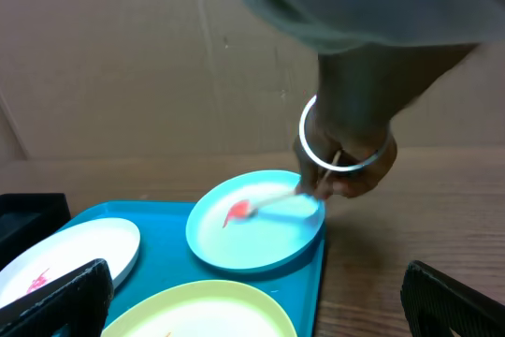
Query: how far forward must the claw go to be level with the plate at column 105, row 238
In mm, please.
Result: 284 mm
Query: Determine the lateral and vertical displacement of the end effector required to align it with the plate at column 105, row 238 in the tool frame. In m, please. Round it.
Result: 0.22 m left; 0.21 m down
